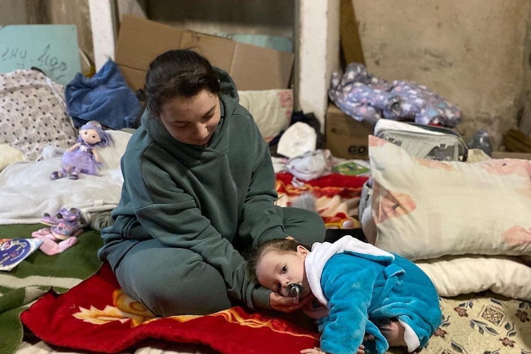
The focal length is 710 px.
1. Depth of the green hoodie from the viewer? Give it in meters. Roughly is fine.
approx. 2.0m
2. What's the depth of the woman in this frame? Give it in meters. Roughly is fine.
approx. 2.0m
3. For my depth test, please say which of the purple doll and the white pillow @ column 269, row 109 is the farther object.
the white pillow
